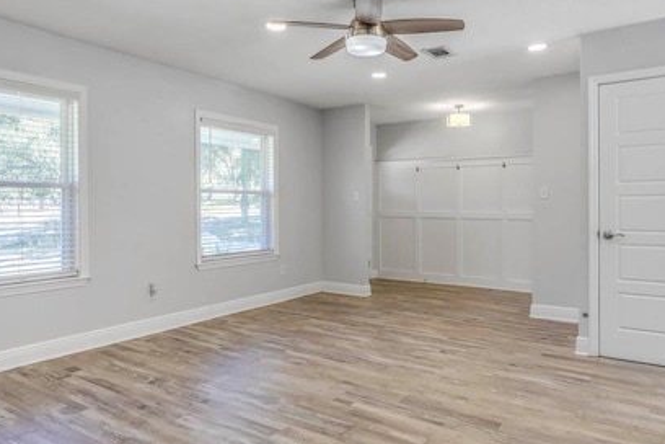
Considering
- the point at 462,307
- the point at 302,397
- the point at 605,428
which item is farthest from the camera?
the point at 462,307

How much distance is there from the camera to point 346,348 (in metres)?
4.15

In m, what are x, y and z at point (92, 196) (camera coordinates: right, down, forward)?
(-2.12, -0.22, 4.24)

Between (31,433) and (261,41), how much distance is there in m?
3.20

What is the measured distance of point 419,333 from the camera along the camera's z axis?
4.62 m

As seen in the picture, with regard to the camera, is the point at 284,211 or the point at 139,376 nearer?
the point at 139,376

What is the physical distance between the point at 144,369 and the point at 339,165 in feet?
13.1

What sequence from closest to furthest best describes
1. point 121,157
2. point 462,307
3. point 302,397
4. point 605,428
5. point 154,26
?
point 605,428 → point 302,397 → point 154,26 → point 121,157 → point 462,307

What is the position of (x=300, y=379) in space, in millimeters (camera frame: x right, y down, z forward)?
(-223, 1124, 3399)

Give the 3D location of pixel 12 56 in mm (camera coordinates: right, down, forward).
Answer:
(-2462, -1275, 3704)

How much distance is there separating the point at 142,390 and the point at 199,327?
1.70m

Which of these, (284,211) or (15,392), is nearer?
(15,392)

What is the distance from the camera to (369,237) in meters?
6.76

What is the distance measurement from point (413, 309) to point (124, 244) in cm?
330

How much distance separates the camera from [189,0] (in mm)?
3259

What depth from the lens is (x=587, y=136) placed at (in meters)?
3.75

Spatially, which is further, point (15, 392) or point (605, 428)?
point (15, 392)

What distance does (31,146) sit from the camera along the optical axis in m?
3.85

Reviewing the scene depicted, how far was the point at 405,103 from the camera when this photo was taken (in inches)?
256

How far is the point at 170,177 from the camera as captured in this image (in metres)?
4.91

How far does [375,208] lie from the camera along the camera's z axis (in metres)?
8.27

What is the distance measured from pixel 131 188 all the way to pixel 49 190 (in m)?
0.71

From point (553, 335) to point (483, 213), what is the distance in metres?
2.99
